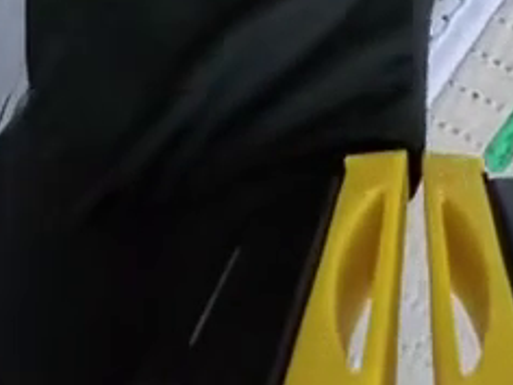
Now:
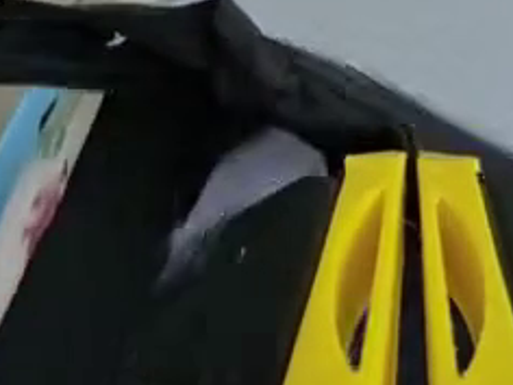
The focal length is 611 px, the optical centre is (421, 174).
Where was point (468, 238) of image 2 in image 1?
moved
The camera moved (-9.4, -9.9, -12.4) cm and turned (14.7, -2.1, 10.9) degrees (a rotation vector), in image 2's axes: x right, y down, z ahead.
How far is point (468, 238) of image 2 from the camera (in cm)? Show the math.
Match in image 1: it moved, so can't triangulate
Depth by eye ≈ 9.6 cm
